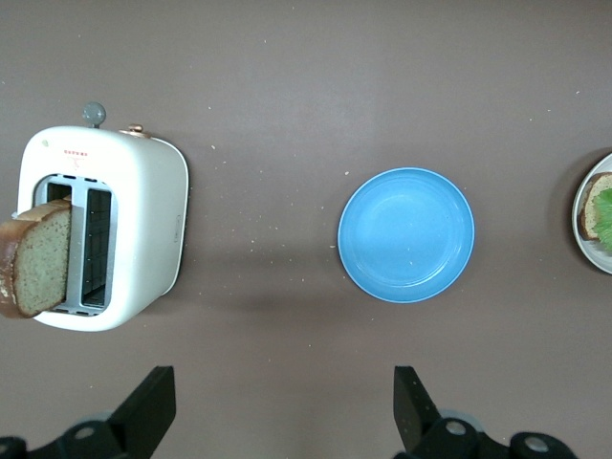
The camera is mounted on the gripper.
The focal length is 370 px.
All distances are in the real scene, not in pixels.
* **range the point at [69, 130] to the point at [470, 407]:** 0.68 m
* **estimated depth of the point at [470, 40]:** 0.52 m
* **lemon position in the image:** no lemon in this image
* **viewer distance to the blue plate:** 0.55 m
